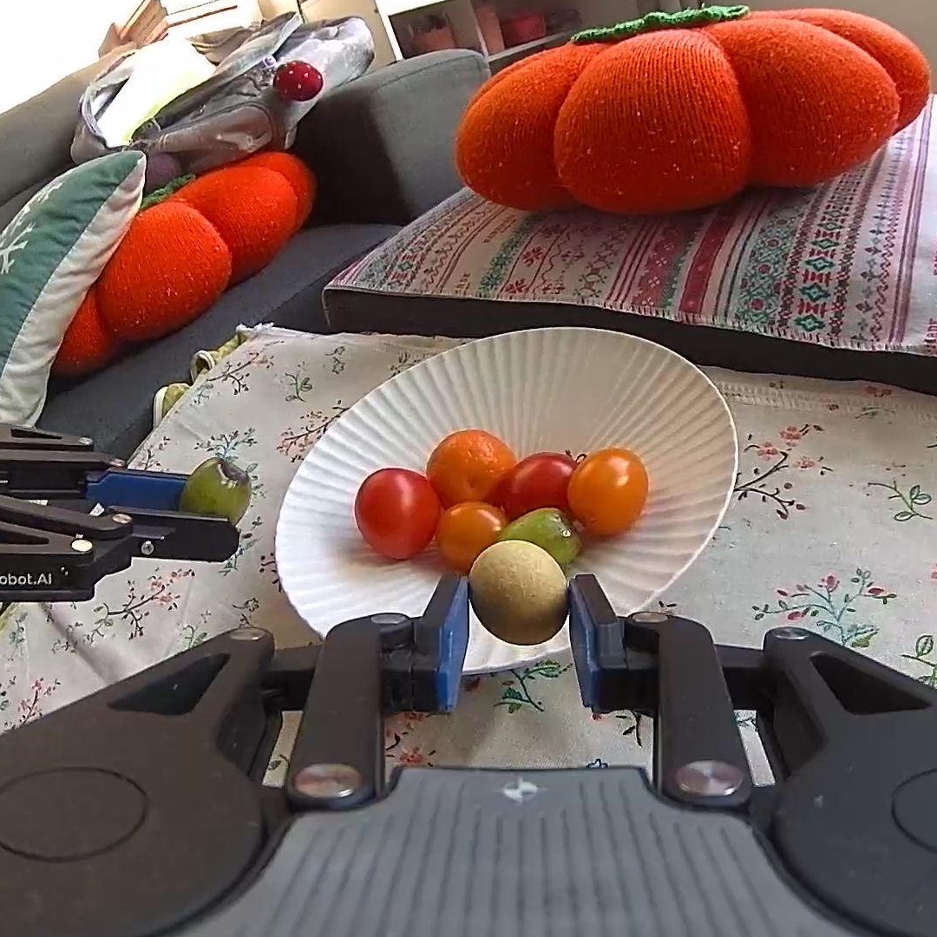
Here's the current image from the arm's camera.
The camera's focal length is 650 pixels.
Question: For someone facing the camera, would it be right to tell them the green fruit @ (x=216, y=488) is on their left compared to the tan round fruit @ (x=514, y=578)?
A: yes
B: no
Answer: B

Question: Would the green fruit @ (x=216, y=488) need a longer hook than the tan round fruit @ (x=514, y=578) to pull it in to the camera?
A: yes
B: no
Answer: A

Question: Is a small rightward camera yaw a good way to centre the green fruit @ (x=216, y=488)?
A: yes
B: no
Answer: B

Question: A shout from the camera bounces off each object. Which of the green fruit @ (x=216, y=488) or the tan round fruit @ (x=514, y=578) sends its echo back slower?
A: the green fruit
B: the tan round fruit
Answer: A

